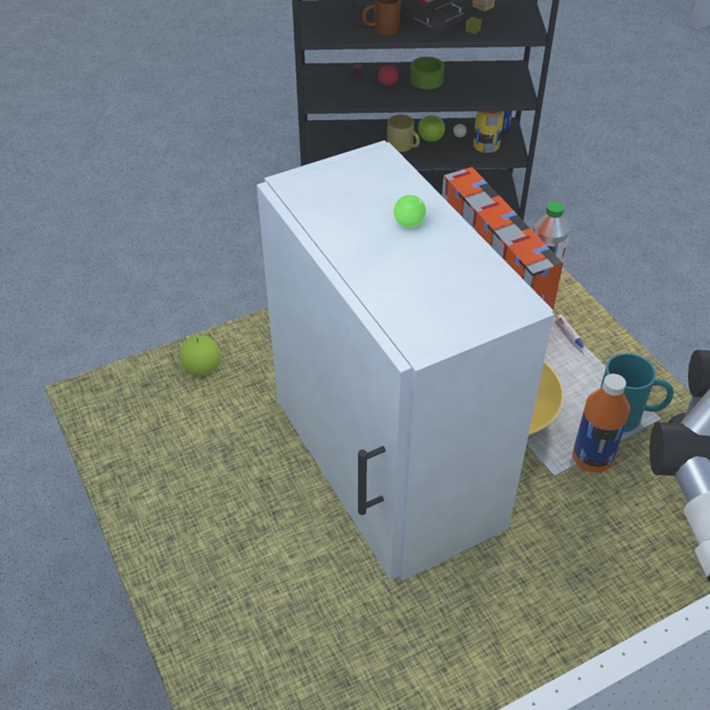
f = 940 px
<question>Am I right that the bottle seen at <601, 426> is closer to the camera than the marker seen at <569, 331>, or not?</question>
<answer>yes</answer>
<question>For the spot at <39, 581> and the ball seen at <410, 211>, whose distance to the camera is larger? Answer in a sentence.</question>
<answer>The spot at <39, 581> is further away.</answer>
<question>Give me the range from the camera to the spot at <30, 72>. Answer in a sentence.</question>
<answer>The spot at <30, 72> sits about 3.56 metres away.</answer>
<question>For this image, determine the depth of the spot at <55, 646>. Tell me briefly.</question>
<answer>Around 1.99 metres.</answer>
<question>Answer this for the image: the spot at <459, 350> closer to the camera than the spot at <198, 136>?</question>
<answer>yes</answer>
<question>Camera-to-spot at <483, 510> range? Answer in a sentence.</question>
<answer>Its depth is about 1.30 metres.</answer>
